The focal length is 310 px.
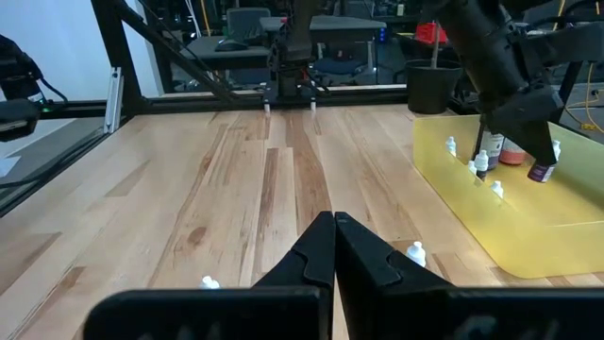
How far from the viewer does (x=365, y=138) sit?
1.832 ft

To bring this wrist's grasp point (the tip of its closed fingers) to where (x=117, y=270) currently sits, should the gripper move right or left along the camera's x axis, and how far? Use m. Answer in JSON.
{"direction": "left", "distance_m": 0.192}

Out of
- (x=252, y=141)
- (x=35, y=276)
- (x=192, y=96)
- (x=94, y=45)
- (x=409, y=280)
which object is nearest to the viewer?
(x=409, y=280)

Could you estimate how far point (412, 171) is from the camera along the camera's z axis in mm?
445

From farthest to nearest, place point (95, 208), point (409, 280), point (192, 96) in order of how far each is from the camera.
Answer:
1. point (192, 96)
2. point (95, 208)
3. point (409, 280)

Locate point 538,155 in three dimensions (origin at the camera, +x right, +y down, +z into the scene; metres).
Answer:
(0.258, -0.017, 0.333)

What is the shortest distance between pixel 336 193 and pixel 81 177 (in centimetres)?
38.7

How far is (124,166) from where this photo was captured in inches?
19.37

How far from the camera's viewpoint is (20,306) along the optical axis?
0.263 metres

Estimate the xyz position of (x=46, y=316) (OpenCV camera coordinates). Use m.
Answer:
(-0.214, 0.121, 0.253)

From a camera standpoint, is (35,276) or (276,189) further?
(276,189)

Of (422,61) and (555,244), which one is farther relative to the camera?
(422,61)

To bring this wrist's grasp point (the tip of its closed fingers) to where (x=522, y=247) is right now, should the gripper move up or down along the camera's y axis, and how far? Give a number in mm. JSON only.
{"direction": "down", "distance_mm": 47}

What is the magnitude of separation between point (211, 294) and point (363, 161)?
1.501 feet

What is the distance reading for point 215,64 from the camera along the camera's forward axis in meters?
1.011

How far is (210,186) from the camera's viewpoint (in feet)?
1.409

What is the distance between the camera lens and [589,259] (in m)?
0.263

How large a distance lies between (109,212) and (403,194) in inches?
14.69

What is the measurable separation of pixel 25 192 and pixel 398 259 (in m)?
0.543

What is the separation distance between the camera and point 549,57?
294 mm

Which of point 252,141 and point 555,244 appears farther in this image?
point 252,141

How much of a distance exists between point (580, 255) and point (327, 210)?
23.8cm

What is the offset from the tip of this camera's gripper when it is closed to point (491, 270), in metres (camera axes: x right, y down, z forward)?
(0.164, 0.074, 0.174)

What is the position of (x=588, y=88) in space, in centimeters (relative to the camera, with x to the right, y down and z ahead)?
(255.3, -74.3, 272.7)

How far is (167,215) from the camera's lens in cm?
37.3

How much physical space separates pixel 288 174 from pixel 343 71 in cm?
242.8

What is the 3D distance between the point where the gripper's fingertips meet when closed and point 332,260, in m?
0.039
